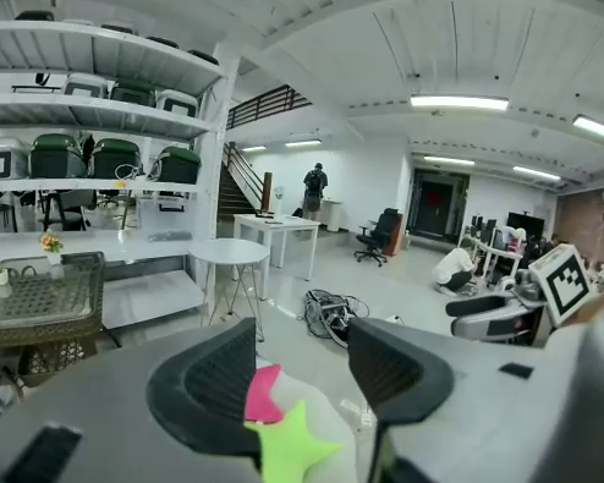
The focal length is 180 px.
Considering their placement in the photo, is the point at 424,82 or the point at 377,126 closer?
the point at 424,82

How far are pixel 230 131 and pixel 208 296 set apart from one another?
6575 mm

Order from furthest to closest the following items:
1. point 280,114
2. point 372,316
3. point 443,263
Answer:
point 280,114, point 443,263, point 372,316

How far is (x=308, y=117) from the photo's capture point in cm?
401.9

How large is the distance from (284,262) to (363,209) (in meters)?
2.634

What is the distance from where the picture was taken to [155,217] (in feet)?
3.517

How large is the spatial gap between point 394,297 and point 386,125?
12.288 feet

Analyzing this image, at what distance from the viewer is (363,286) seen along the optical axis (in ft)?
8.073

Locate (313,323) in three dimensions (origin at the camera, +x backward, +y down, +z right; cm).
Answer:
(-156.5, 72.6, 10.1)

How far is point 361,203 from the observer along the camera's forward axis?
177.86 inches

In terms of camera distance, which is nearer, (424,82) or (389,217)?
(424,82)

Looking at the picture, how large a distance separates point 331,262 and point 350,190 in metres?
2.317

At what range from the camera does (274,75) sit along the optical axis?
79.04 inches

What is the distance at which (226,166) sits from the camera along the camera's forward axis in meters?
5.956

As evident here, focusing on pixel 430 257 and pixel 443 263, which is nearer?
pixel 443 263

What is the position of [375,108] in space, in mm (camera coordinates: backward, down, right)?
(-2811, -2466, 1375)

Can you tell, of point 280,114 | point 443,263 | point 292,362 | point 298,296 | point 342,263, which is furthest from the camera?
point 280,114

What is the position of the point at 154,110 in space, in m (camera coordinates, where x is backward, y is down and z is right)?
(-0.765, -0.756, -0.870)

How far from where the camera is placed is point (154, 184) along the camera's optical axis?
35.66 inches

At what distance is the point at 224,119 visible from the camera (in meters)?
1.132

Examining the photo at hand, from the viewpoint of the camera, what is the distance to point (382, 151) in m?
4.085

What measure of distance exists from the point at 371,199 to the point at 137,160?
14.661 ft

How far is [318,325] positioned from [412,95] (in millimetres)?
2893
